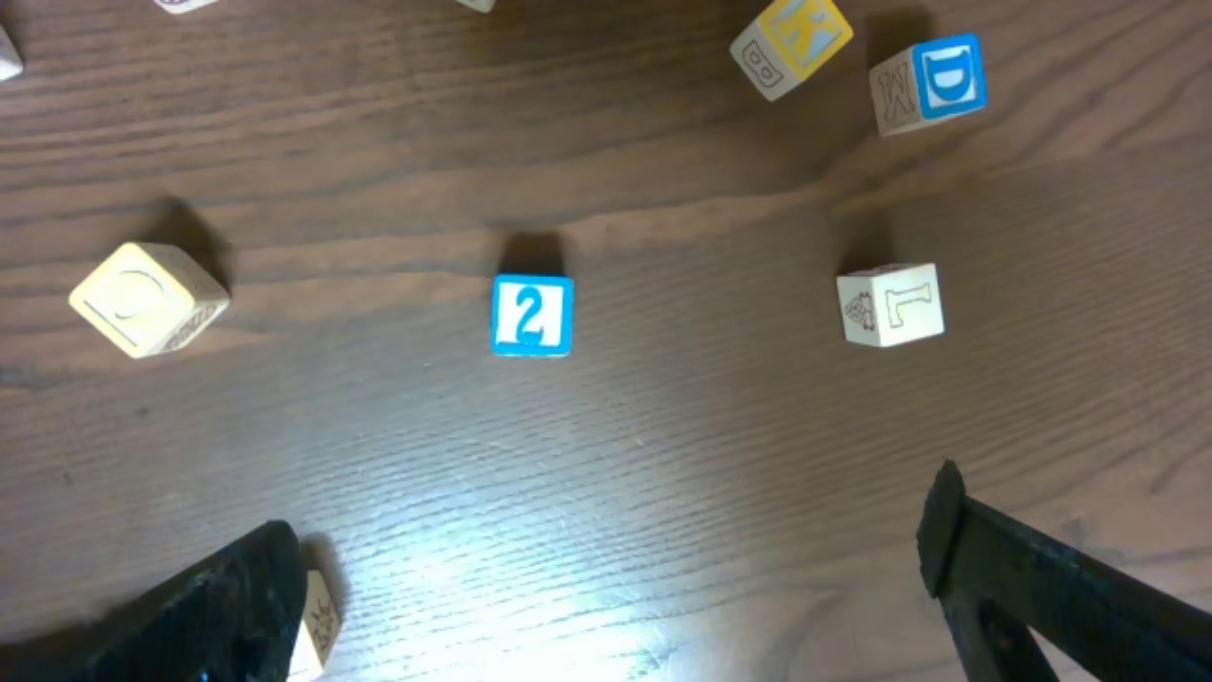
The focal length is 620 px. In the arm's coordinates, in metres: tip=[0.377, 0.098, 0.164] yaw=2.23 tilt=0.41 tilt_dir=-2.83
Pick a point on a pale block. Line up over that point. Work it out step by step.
Pale block: at (150, 298)
Going straight down, the gripper lands at: (543, 402)
Offset right in the picture: about -0.136 m
Offset up in the picture: about 0.043 m
Picture right, in the arm's axes = (cos(yaw), sin(yaw)) = (cos(2.23), sin(2.23)) = (-0.612, 0.790)
Picture up, in the arm's axes = (-sin(yaw), cos(yaw)) = (-0.790, -0.612)
Move = offset right * picture right + offset up * picture up = -0.136 * (-0.612, 0.790) + 0.043 * (-0.790, -0.612) = (0.049, -0.134) m
New position = tip + move = (0.377, 0.098) + (0.049, -0.134) = (0.426, -0.036) m
Length of the move = sqrt(0.049^2 + (-0.134)^2) = 0.143 m
Lined up already (within 0.02 m)? 0.143 >= 0.02, so no
